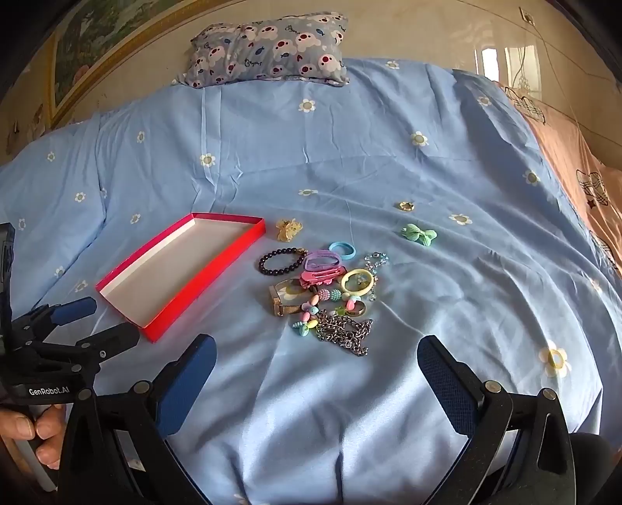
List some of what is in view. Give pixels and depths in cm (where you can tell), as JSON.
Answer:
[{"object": "watch", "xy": [279, 303], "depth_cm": 25.0}, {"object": "dark bead bracelet", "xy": [281, 261]}, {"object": "small gold ring", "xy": [405, 206]}, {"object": "yellow ring", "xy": [357, 281]}, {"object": "silver chain", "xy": [344, 333]}, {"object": "green bow", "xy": [419, 235], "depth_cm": 31.5}]

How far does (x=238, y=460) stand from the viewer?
131 millimetres

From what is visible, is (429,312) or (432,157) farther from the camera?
(432,157)

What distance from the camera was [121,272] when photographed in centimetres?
34.2

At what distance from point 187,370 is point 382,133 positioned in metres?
0.66

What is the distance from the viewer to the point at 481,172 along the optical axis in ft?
1.55

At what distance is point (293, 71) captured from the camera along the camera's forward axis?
0.53 m

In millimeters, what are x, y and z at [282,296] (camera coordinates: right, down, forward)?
(-40, 37, 288)

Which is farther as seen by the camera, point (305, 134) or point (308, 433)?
point (305, 134)

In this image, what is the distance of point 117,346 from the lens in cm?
11.1

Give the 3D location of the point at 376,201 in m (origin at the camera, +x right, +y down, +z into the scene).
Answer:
(0.123, -0.134, 0.466)

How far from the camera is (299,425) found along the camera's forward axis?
15.4cm

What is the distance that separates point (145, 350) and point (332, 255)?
0.902ft

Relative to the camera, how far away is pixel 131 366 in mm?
204

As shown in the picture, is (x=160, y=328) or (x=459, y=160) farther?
(x=459, y=160)

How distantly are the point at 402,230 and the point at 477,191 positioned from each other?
315 millimetres

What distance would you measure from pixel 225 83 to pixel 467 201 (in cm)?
78.9

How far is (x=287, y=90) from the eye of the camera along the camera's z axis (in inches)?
22.05
